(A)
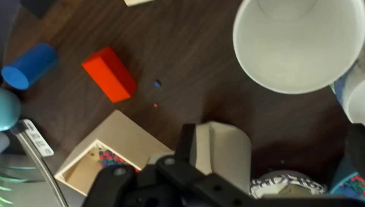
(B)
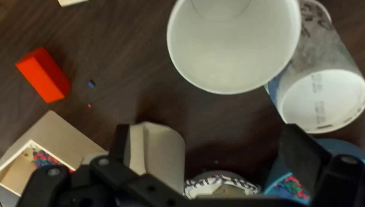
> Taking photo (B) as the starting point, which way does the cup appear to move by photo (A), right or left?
right
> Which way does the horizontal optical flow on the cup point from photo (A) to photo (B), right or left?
left
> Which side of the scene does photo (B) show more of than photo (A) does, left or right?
right
